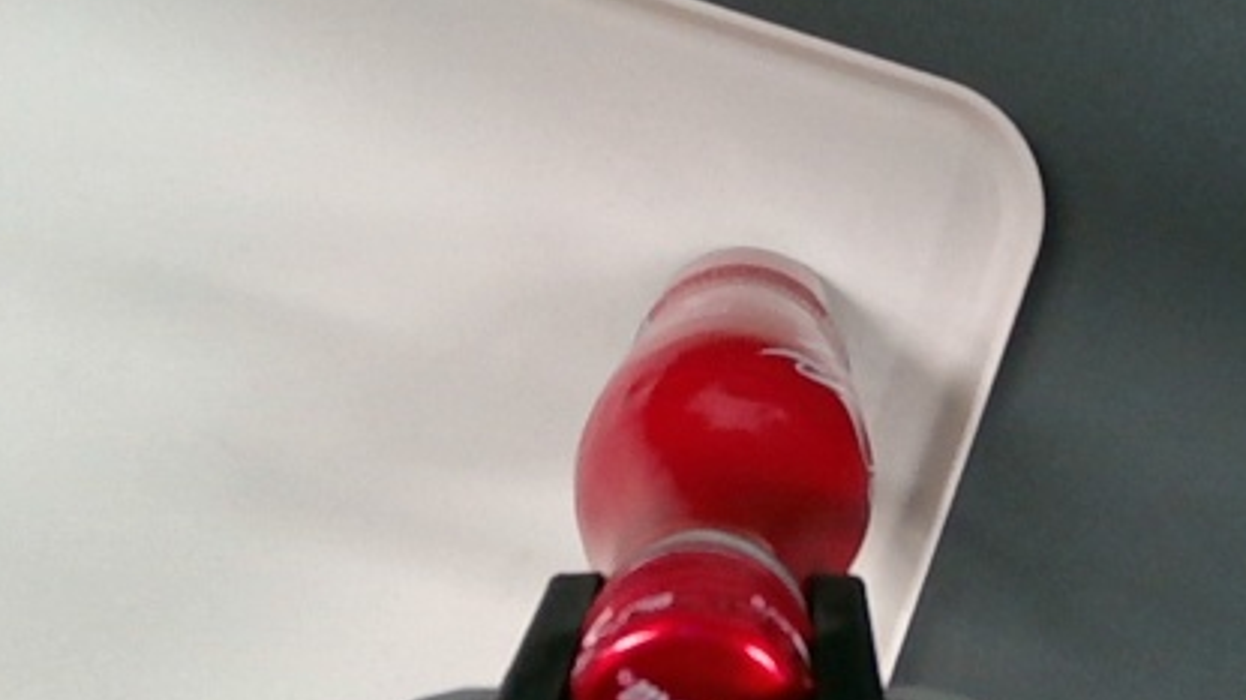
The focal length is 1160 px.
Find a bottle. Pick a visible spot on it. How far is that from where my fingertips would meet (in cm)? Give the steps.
Where the fingertips would meet: pixel (692, 639), depth: about 15.5 cm
Bottle: pixel (728, 449), depth: about 17.6 cm
Ahead = object depth - fingertip depth = 17.6 - 15.5 = 2.1 cm
Right of the fingertips: about 0.4 cm
Down from the fingertips: about -2.2 cm
Total distance = sqrt(ahead^2 + right^2 + down^2) = sqrt(2.1^2 + 0.4^2 + (-2.2)^2) = 3.1 cm
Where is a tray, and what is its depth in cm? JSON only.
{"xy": [247, 202], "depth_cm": 32.2}
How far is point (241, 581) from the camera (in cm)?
32.3
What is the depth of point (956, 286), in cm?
30.7
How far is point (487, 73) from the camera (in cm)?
31.7
